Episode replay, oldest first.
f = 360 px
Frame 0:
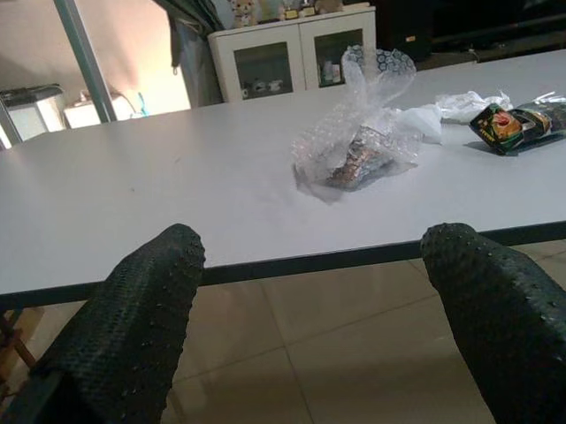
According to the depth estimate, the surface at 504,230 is 23.3 centimetres from the camera.
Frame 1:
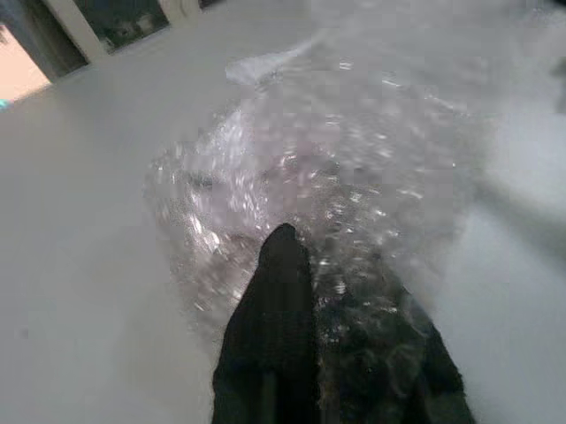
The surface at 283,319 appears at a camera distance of 6.5 centimetres.
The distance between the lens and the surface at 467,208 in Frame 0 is 26.4 centimetres.
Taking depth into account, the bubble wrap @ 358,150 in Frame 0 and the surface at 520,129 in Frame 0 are 15.0 centimetres apart.
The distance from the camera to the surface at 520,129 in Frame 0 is 32.5 centimetres.
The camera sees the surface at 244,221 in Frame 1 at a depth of 11.2 centimetres.
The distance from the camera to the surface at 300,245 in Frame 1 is 8.4 centimetres.
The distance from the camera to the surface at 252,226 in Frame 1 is 10.9 centimetres.
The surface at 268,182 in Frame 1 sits 11.6 centimetres from the camera.
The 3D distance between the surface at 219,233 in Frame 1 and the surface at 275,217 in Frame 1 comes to 2.1 centimetres.
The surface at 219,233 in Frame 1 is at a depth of 11.5 centimetres.
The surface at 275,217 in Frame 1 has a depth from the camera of 10.7 centimetres.
